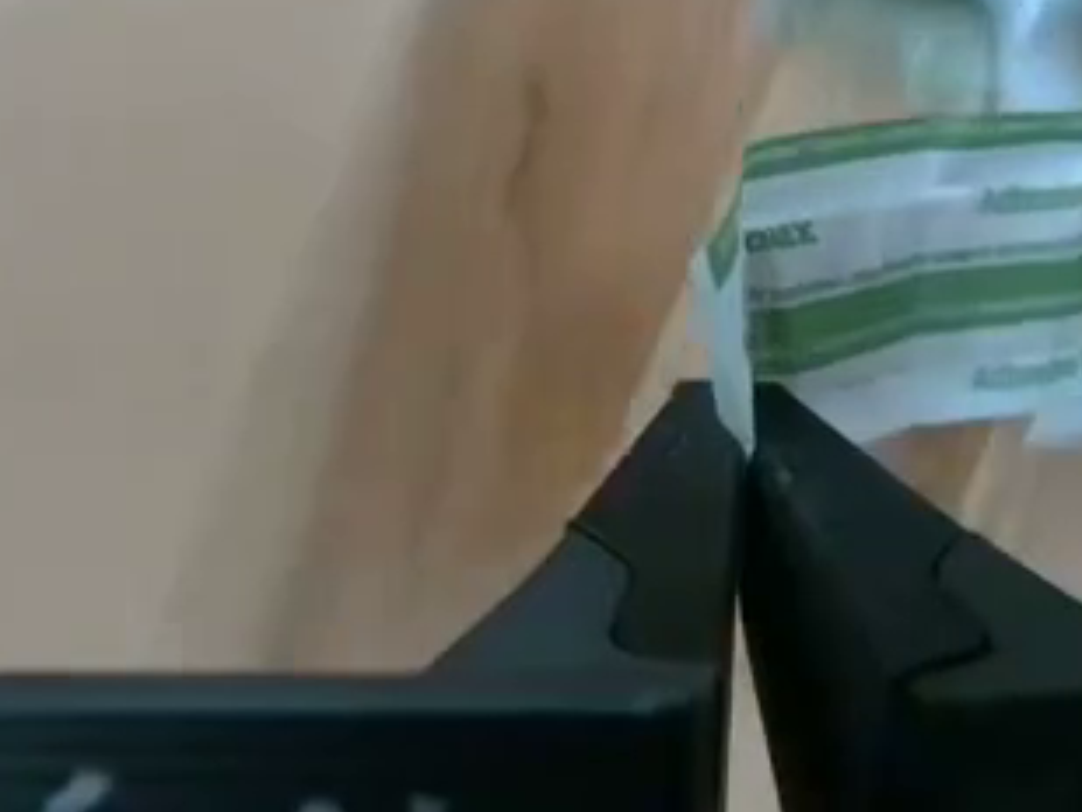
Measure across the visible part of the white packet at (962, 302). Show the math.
Physical size ≈ 3.6 cm
Edges: (945, 121), (973, 417)
Apparent size = √((973 − 945)² + (417 − 121)²) = 297 px
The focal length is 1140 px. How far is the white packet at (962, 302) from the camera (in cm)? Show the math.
Depth = focal length × physical size / apparent size = 1140 × 3.6 / 297 = 13.8 cm
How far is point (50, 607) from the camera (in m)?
0.13
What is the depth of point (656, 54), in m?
0.13
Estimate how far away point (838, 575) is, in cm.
7.0
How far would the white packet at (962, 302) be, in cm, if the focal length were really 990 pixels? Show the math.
Depth = focal length × physical size / apparent size = 990 × 3.6 / 297 = 12.0 cm
